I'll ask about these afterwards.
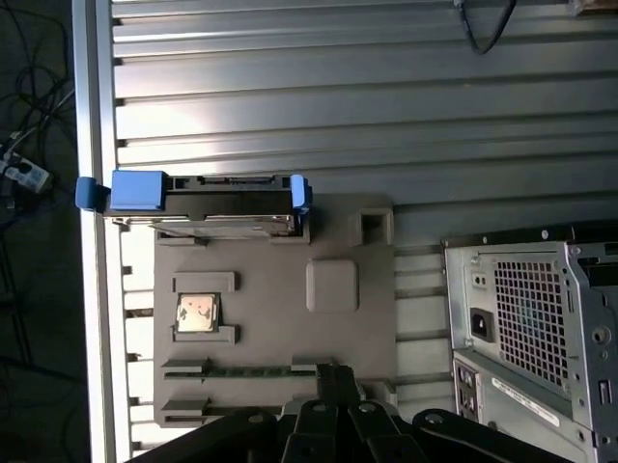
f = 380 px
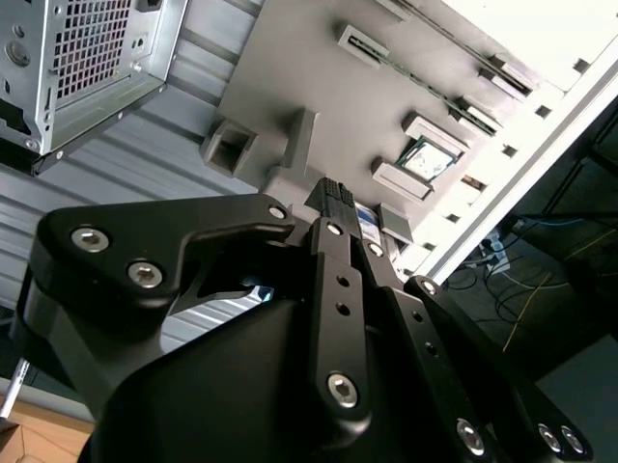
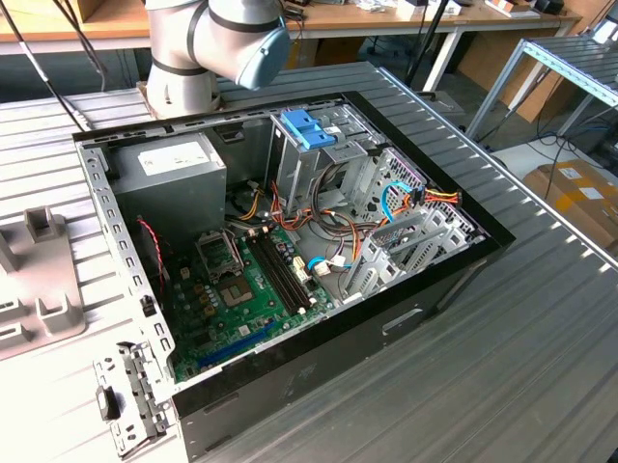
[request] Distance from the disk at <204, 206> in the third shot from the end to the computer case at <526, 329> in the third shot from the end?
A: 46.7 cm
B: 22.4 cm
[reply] B
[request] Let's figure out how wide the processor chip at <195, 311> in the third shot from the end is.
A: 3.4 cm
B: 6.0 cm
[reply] A
